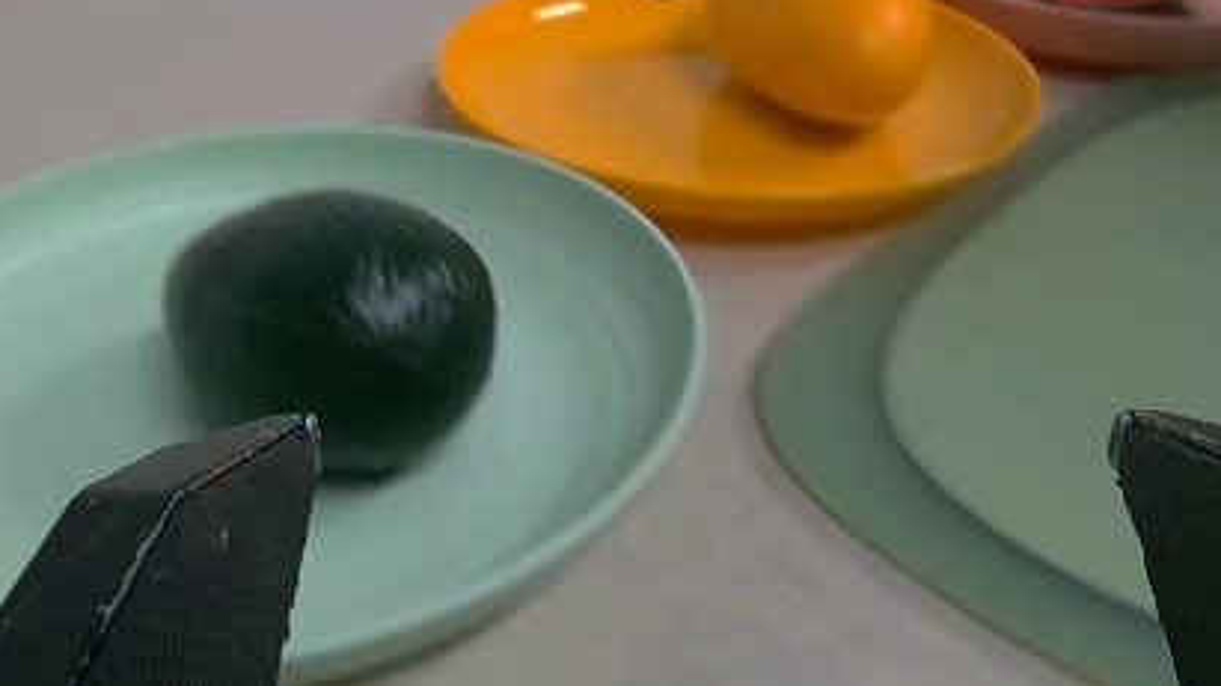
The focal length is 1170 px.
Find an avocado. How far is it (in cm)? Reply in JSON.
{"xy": [337, 304], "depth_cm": 21.0}
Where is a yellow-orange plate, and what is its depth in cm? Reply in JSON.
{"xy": [589, 72], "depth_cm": 39.2}
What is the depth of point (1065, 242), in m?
0.320
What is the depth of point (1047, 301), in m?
0.293
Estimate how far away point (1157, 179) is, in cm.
35.7
